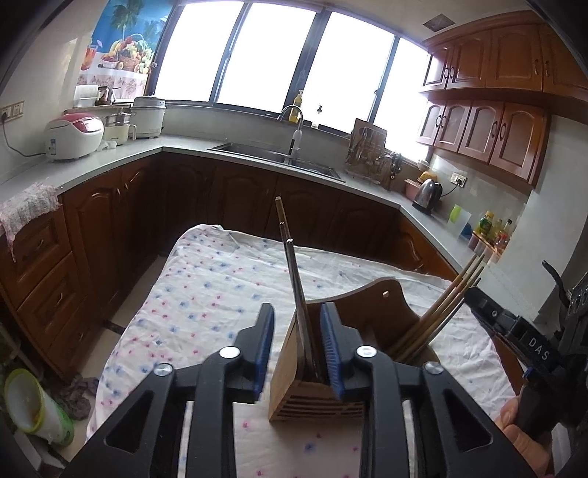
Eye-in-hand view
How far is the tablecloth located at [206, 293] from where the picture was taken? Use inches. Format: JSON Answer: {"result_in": 13.2}
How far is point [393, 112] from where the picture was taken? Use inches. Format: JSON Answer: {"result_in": 59.1}
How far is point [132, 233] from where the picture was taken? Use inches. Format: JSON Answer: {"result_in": 37.5}
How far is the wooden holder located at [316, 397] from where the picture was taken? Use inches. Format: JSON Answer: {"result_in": 6.2}
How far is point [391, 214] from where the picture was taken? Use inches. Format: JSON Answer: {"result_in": 47.4}
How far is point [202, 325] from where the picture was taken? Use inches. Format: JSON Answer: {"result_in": 11.1}
